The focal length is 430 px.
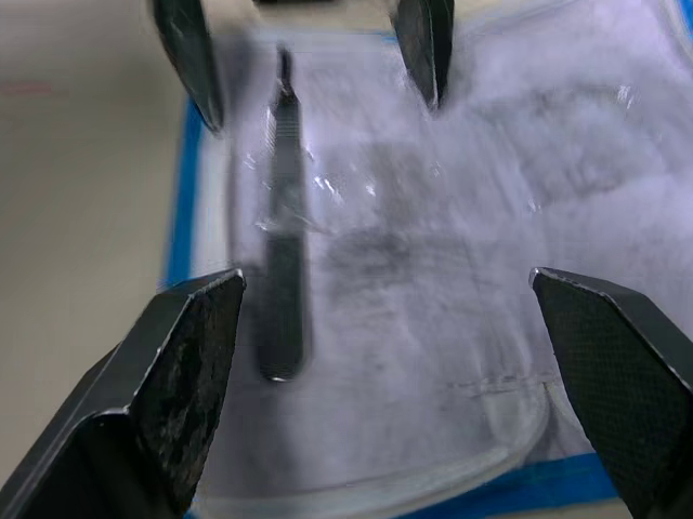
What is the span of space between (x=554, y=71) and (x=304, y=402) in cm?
13.8

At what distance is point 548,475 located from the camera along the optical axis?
0.294ft

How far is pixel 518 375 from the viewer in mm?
99

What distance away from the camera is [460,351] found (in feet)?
0.333

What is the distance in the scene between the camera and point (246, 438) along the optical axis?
0.090 meters

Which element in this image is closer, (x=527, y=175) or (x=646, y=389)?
(x=646, y=389)

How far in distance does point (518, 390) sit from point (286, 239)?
0.225ft

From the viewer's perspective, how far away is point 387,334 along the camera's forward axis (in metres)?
0.103

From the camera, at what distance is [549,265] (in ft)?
0.369

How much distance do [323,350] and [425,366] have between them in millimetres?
24

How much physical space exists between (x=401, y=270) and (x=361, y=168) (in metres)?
0.037

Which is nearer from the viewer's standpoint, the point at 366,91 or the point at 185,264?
the point at 185,264

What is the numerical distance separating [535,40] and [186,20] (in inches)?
4.86

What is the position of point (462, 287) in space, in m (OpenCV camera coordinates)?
(0.030, 0.008, 0.110)

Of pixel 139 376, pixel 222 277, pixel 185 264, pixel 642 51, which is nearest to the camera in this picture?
pixel 139 376

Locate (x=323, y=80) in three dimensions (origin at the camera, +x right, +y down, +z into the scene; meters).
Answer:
(-0.008, -0.063, 0.151)

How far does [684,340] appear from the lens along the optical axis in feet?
0.208

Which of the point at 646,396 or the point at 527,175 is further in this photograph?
the point at 527,175

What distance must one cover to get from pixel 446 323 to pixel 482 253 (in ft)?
0.079

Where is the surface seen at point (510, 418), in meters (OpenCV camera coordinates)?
(0.037, 0.036, 0.094)

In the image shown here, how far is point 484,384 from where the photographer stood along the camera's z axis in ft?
0.321

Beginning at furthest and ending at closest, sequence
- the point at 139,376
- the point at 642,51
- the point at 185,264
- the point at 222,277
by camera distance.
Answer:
1. the point at 642,51
2. the point at 185,264
3. the point at 222,277
4. the point at 139,376

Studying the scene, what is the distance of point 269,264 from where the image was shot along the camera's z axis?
111 millimetres
